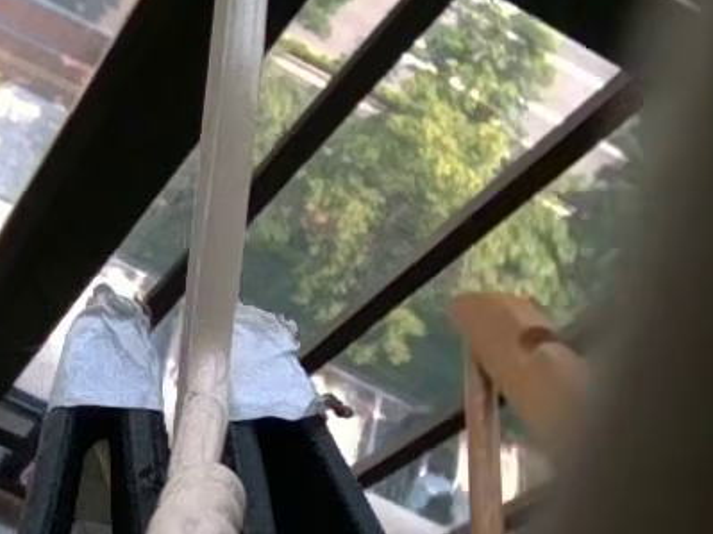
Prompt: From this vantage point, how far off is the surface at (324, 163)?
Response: approx. 83.7 centimeters

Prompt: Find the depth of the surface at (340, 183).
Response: approx. 85.1 centimeters

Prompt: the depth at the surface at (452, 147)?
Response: approx. 80.7 centimeters

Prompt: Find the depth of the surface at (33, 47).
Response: approx. 82.9 centimeters

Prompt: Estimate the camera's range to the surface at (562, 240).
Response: approx. 84.1 centimeters

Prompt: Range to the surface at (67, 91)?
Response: approx. 86.4 centimeters

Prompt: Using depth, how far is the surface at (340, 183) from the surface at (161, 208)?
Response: approx. 15.4 centimeters

